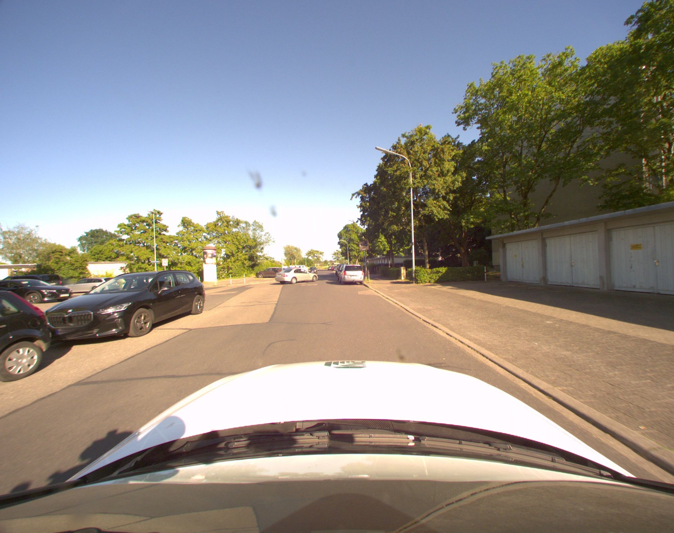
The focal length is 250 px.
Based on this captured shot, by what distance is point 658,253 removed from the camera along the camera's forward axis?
8168 mm

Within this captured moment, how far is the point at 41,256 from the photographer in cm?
5801

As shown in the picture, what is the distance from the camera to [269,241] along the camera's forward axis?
154 feet

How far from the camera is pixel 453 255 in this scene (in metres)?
60.5

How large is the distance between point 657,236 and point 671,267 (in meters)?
1.04

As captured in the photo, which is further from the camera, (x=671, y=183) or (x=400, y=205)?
(x=400, y=205)

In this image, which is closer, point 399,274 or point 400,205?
point 400,205

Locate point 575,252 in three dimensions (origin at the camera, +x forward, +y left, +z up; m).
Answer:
(10.97, -10.16, 0.52)

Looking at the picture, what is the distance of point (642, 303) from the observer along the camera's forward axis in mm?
6676

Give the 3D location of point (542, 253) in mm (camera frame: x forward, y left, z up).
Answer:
(12502, -9938, 578)

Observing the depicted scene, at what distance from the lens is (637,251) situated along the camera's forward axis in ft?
28.6

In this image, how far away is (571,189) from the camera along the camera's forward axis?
21669 millimetres

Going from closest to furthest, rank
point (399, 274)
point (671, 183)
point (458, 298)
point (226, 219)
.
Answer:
point (458, 298) < point (671, 183) < point (399, 274) < point (226, 219)

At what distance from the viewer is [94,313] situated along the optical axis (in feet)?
17.9

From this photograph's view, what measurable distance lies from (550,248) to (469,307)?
7.97 metres

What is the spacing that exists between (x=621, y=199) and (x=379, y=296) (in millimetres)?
20339

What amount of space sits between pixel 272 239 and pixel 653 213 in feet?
146

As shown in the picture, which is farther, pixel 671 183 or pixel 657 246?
pixel 671 183

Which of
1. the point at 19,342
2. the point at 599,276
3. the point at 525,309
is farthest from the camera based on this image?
the point at 599,276

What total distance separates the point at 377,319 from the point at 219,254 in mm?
35179

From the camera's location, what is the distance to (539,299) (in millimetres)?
7987

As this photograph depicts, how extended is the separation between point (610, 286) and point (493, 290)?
392 centimetres

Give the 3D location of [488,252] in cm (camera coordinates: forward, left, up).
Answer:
(4523, -2627, 220)
